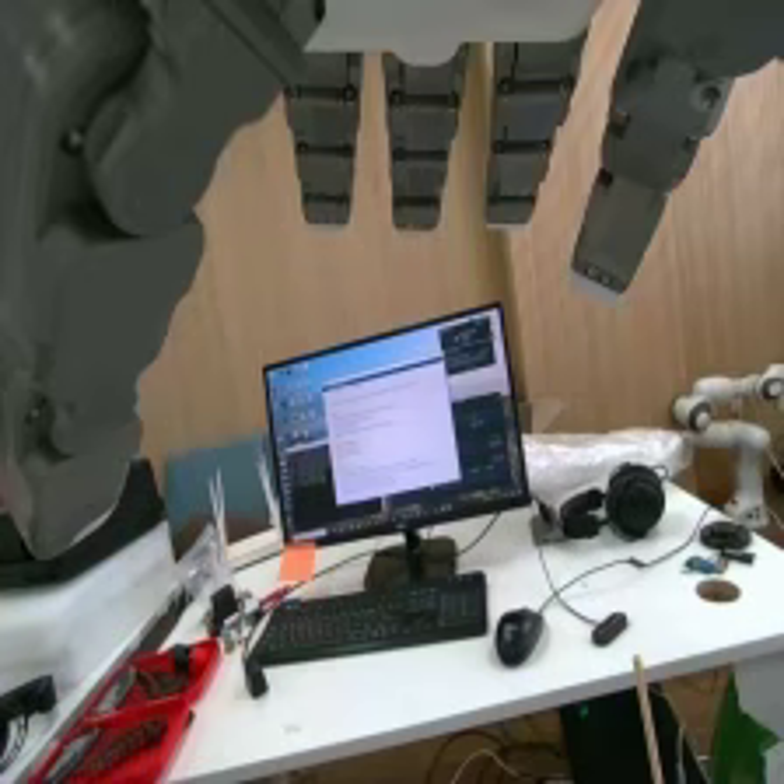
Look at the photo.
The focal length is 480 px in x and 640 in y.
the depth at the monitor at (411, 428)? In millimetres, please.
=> Looking through the camera, the monitor at (411, 428) is about 1021 millimetres away.
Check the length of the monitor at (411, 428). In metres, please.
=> End to end, the monitor at (411, 428) spans about 0.528 metres.
